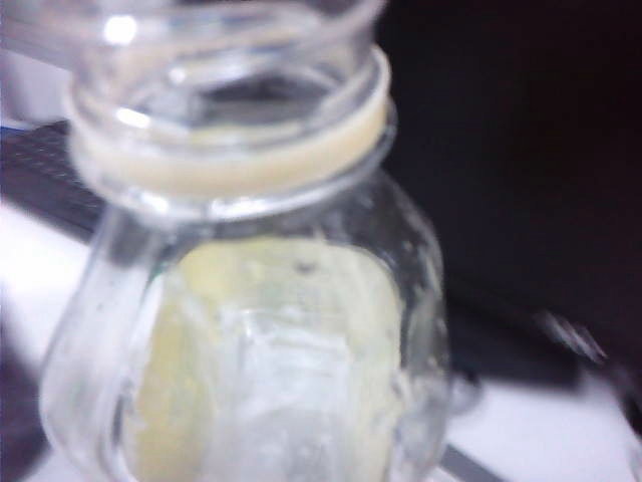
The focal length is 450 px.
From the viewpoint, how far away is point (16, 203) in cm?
44.2

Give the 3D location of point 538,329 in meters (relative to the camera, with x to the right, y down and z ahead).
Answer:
(0.106, 0.045, 0.231)

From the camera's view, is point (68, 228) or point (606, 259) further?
point (68, 228)

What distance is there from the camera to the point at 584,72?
161 millimetres

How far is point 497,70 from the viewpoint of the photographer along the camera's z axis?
17.8 cm

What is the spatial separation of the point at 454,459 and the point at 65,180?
416 millimetres

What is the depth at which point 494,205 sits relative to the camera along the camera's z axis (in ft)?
0.690

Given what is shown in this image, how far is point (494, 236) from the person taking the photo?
0.718 ft

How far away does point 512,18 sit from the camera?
165mm

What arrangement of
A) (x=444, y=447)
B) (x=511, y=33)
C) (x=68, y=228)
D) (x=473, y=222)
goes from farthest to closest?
(x=68, y=228)
(x=444, y=447)
(x=473, y=222)
(x=511, y=33)

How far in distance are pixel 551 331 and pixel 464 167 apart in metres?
0.094

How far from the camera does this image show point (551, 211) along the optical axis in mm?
195

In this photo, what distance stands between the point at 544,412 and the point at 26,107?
714mm

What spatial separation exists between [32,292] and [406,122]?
12.37 inches

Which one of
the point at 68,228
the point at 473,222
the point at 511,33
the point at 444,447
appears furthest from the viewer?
the point at 68,228

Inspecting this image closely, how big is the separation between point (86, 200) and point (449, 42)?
35.9 centimetres

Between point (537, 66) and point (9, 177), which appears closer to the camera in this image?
point (537, 66)

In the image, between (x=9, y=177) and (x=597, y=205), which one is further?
(x=9, y=177)

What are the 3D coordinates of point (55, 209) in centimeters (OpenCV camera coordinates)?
(-24.4, -2.7, 41.3)

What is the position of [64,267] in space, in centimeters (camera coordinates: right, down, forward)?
(-21.6, 2.3, 37.8)

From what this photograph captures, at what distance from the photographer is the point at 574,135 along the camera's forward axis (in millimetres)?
174

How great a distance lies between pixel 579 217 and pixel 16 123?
2.366 ft

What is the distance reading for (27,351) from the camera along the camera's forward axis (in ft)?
1.014
